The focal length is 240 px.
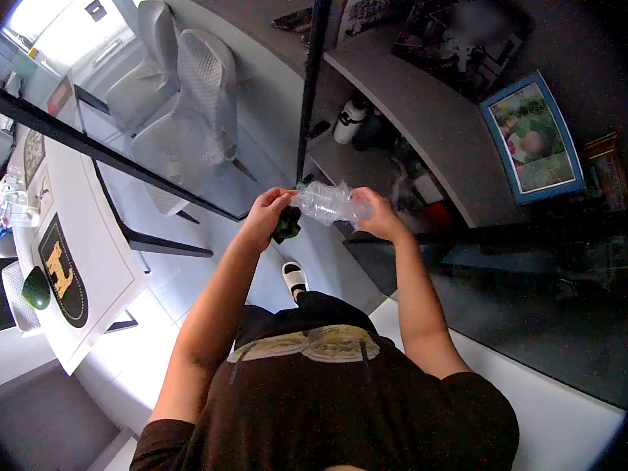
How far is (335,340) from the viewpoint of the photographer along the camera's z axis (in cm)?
24.5

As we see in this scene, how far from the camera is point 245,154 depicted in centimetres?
128.2

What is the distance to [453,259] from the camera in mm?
701

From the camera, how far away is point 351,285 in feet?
4.540

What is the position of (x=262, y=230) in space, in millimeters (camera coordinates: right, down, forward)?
(-81, -8, 374)

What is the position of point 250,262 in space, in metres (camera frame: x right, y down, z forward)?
(-0.098, 0.042, 0.365)

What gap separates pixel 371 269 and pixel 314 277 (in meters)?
0.335

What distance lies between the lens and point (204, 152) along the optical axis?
0.903 meters

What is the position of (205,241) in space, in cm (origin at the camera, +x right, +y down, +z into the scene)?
(-65.4, 3.3, 135.0)

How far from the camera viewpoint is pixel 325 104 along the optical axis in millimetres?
580

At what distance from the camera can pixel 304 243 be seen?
1.341 meters

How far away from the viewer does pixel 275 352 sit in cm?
22.8

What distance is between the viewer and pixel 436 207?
0.757 m
